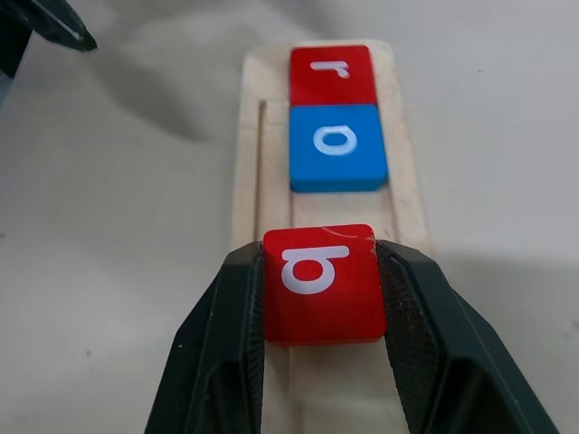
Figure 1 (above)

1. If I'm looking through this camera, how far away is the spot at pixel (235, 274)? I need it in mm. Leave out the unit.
78
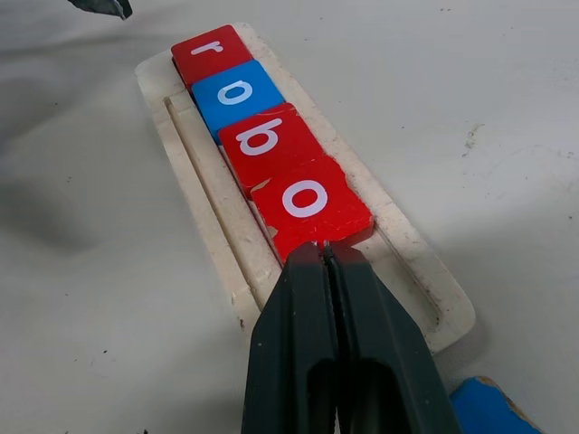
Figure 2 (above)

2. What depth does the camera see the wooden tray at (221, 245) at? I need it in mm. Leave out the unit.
115
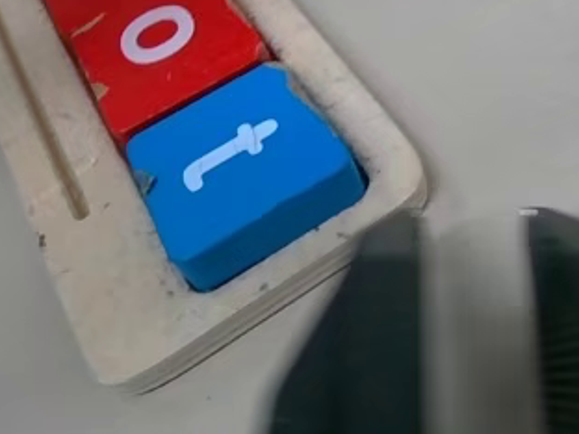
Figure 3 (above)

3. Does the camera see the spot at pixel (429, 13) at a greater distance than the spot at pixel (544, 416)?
Yes
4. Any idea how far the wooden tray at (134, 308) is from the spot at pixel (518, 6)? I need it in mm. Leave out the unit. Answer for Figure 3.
83
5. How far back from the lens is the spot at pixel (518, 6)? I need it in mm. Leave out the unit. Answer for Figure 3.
127
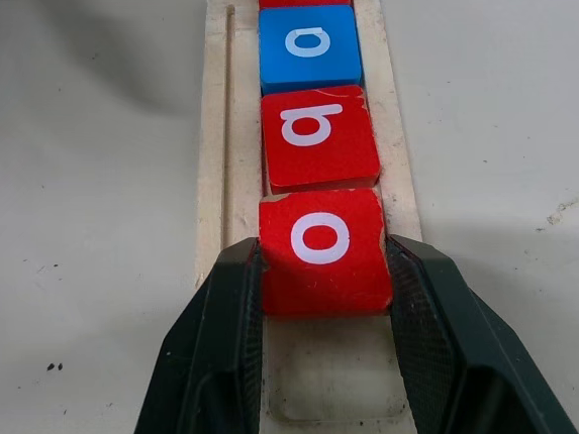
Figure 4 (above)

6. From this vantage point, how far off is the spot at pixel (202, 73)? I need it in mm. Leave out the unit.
132
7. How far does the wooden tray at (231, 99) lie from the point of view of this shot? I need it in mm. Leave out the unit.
124
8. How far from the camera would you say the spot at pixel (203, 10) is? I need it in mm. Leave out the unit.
143
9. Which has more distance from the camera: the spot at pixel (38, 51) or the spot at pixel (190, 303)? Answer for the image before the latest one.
spot at pixel (38, 51)
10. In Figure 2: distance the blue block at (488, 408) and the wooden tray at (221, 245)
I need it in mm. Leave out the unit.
83
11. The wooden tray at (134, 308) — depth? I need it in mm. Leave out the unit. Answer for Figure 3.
118
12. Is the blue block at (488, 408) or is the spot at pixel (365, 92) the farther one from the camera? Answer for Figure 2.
spot at pixel (365, 92)
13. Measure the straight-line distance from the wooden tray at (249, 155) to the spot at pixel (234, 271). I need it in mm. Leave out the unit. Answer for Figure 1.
57
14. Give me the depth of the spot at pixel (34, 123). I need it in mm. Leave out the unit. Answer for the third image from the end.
162
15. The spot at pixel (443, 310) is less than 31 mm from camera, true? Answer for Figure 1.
No
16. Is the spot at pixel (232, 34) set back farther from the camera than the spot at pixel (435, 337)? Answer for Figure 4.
Yes
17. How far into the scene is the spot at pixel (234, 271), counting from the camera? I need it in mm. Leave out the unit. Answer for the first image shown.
80
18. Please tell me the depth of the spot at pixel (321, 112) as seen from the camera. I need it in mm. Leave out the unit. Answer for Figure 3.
127
